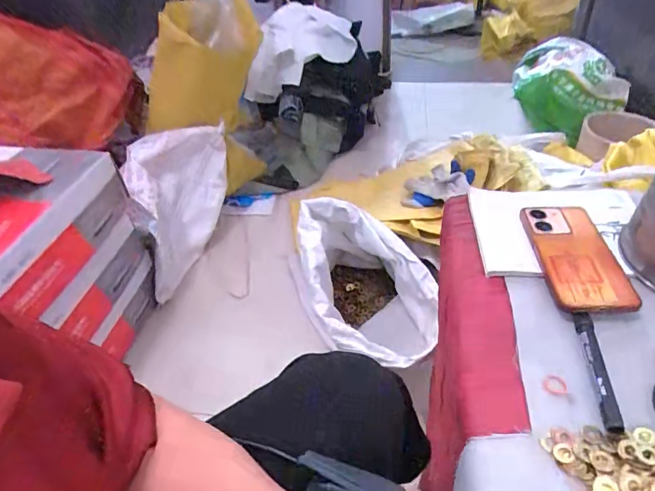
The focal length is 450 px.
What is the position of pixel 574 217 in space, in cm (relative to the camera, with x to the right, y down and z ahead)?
(27.8, -3.2, 49.2)

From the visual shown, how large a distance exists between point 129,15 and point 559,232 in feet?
3.508

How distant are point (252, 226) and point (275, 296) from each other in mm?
208

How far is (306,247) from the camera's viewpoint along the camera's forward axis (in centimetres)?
76.3

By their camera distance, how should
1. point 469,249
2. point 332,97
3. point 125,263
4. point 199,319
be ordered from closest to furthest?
point 469,249
point 125,263
point 199,319
point 332,97

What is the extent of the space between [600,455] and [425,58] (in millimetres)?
1553

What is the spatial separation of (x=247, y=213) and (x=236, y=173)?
0.152 metres

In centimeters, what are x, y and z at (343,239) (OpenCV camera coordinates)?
(3.0, -1.2, 85.5)

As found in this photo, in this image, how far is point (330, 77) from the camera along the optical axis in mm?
1102

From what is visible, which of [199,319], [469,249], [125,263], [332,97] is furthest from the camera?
[332,97]

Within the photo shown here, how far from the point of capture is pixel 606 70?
121.8 centimetres

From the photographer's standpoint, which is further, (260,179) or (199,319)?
(260,179)

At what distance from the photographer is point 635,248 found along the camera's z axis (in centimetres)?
43.6

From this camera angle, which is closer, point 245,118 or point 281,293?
point 281,293

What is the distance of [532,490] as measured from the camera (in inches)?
12.77

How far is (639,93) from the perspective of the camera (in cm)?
125.0

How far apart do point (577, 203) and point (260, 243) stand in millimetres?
739

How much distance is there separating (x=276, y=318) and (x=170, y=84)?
27.25 inches

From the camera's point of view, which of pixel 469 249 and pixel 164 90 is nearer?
pixel 469 249

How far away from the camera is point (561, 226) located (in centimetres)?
48.1

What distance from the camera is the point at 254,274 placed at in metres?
1.063

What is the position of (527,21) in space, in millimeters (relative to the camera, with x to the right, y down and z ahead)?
(700, -789, 1548)

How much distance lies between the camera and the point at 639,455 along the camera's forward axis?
12.64 inches
